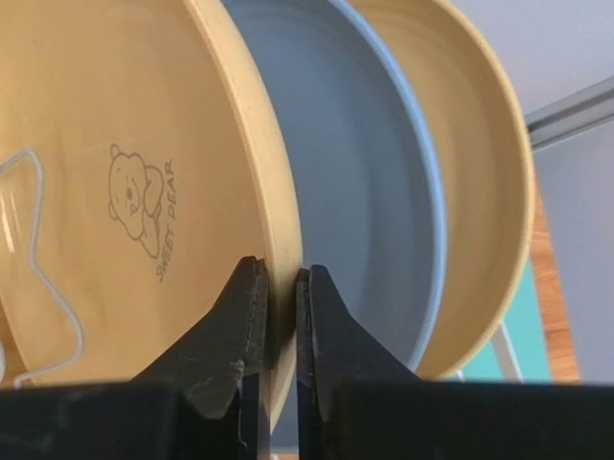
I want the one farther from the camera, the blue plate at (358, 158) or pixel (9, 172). pixel (9, 172)
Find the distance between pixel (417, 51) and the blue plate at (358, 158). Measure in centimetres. 7.8 centimeters
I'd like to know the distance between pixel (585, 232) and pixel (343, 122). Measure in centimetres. 49.4 centimeters
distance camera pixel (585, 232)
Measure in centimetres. 61.8 centimeters
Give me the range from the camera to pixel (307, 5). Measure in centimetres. 19.4 centimeters
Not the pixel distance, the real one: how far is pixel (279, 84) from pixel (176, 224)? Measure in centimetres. 6.5 centimeters
